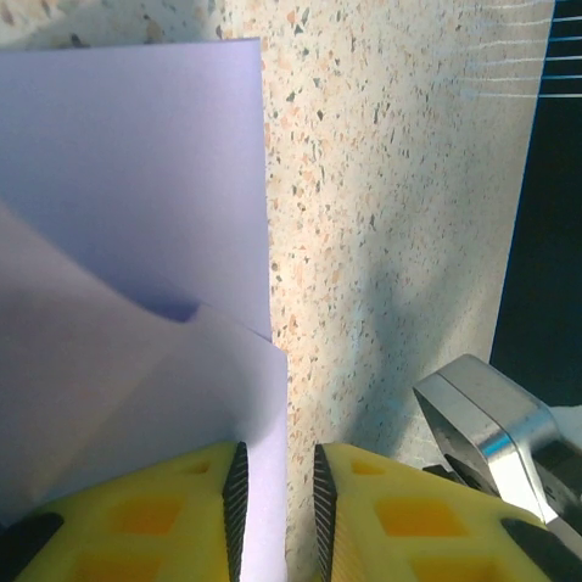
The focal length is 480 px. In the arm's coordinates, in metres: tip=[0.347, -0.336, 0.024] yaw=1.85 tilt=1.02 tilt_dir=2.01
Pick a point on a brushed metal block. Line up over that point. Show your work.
Brushed metal block: at (486, 420)
Going straight down, the gripper lands at: (228, 444)
Error right in the picture ≈ 0.063 m
Error up in the picture ≈ -0.016 m, after correcting for the viewing angle (in raw pixels, the point is above the landing spot)
Picture right, in the arm's axes = (cos(yaw), sin(yaw)) = (cos(1.85), sin(1.85)) = (-0.276, 0.961)
Picture up, in the arm's axes = (-sin(yaw), cos(yaw)) = (-0.961, -0.276)
Move = error right * picture right + error up * picture up = 0.063 * (-0.276, 0.961) + (-0.016) * (-0.961, -0.276) = (-0.002, 0.065) m
Goal = tip + move = (0.347, -0.336) + (-0.002, 0.065) = (0.345, -0.271) m
Length of the move = sqrt((-0.002)^2 + 0.065^2) = 0.065 m
Already lined up (within 0.02 m)? 0.065 >= 0.02, so no
